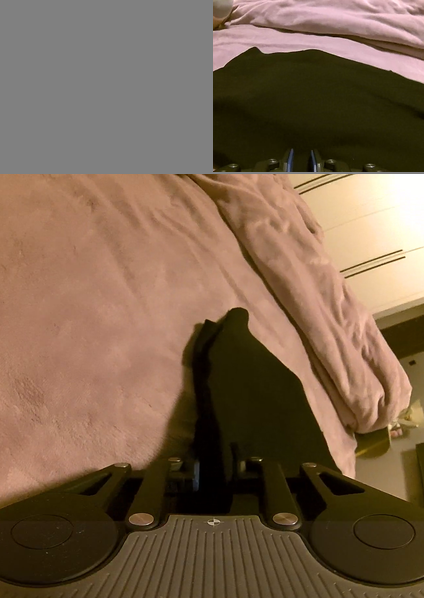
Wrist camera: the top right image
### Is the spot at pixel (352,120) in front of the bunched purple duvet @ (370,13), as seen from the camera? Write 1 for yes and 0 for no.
1

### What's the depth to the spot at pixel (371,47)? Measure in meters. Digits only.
0.48

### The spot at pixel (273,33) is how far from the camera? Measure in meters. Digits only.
0.52

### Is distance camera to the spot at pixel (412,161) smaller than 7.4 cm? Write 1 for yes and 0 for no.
0

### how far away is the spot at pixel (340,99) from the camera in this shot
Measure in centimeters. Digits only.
21

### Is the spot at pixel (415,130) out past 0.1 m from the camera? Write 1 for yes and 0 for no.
1

